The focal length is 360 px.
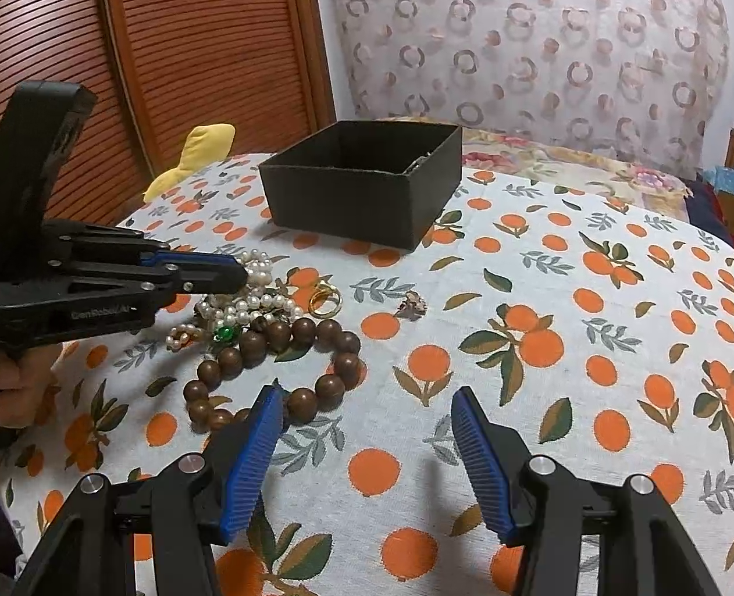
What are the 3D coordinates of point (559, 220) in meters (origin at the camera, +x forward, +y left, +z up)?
(0.259, -0.158, 0.064)

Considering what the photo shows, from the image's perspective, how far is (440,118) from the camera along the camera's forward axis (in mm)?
1970

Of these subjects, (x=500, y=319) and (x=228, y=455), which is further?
(x=500, y=319)

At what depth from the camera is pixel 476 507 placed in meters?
0.117

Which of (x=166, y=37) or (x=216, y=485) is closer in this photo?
(x=216, y=485)

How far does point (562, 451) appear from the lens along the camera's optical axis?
12.8cm

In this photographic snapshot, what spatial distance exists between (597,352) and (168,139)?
1.016 m

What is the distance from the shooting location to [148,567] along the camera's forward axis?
0.325 feet

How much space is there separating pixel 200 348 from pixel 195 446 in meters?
0.067

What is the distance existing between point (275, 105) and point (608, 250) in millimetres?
1200

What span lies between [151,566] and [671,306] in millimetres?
325

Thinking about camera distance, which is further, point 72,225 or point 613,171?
point 613,171

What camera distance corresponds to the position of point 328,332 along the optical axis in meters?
0.186

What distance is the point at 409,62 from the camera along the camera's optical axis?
70.97 inches

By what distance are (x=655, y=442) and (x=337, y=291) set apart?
0.200 m

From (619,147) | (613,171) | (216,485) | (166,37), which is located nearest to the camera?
(216,485)

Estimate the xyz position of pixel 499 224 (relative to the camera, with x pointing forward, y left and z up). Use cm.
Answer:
(26.3, -10.3, 5.8)

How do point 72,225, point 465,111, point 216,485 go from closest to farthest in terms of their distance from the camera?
point 216,485
point 72,225
point 465,111

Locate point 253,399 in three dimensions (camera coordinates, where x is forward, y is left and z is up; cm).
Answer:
(16.9, 5.7, -5.1)

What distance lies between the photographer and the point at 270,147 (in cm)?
115.1

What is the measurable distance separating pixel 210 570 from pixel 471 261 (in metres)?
0.222

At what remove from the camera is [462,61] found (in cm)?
166.4

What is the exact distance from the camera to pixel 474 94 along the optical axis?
1.767 metres
